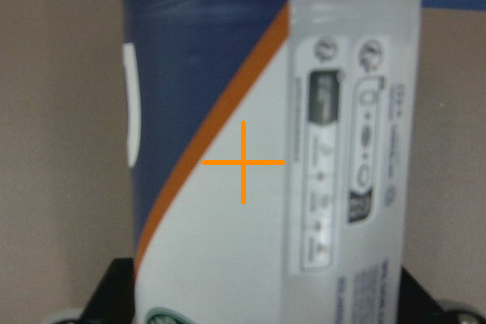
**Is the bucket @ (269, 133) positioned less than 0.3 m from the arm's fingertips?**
yes

